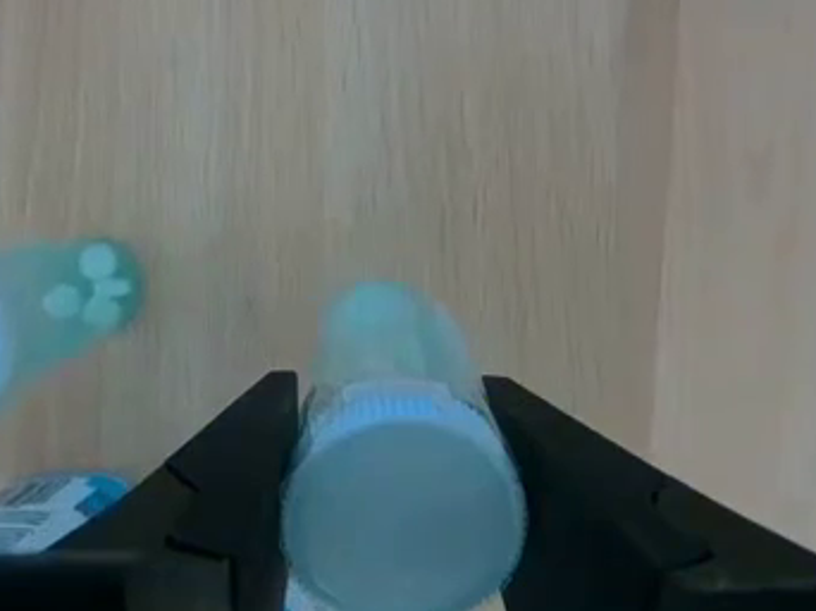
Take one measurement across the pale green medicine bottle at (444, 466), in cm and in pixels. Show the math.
Real size ≈ 2.3 cm
Edge pixels: (301, 434), (522, 484)
Size in pixels = √((522 − 301)² + (484 − 434)²) = 227 px
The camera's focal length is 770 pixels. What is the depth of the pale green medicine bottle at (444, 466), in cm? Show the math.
Distance = focal length × real size / size in pixels = 770 × 2.3 / 227 = 7.8 cm
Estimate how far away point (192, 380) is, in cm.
18.0
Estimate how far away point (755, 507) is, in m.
0.305
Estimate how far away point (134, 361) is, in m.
0.182
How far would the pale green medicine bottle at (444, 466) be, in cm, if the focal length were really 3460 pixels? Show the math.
Distance = focal length × real size / size in pixels = 3460 × 2.3 / 227 = 35.1 cm
